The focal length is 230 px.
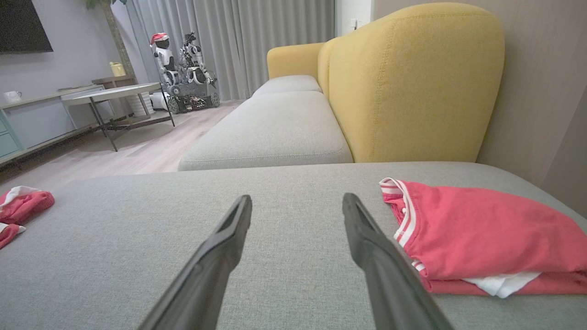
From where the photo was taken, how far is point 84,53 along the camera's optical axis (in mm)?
2511

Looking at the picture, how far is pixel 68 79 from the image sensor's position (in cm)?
235.0

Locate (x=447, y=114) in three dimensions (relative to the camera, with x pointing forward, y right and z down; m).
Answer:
(0.525, 0.364, -0.164)

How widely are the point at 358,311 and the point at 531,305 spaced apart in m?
0.167

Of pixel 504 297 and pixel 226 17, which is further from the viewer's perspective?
pixel 226 17

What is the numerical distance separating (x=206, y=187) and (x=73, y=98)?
7.364 ft

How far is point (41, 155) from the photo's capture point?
2.082 meters

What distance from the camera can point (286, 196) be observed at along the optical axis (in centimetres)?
38.0

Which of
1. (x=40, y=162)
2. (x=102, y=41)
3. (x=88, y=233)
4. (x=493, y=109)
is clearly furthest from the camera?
(x=102, y=41)

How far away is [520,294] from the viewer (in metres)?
0.212

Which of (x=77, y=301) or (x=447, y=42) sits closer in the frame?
(x=77, y=301)

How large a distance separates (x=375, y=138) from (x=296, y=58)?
8.151 feet

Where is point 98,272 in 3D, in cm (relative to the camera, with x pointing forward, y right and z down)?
(27.6, -24.7, 11.3)

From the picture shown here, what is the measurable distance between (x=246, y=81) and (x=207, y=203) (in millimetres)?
3723

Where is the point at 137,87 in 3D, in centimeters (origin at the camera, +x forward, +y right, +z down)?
(209.1, -147.6, -91.1)

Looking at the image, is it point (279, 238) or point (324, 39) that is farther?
point (324, 39)

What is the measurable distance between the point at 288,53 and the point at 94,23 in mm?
2422

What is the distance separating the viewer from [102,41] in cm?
275.6

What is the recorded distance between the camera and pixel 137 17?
3.239 m

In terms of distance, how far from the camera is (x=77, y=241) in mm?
331

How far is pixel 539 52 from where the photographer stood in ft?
1.359

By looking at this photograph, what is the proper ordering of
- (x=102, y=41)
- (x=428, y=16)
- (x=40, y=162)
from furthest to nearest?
(x=102, y=41)
(x=40, y=162)
(x=428, y=16)

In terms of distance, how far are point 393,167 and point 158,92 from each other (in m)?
3.738
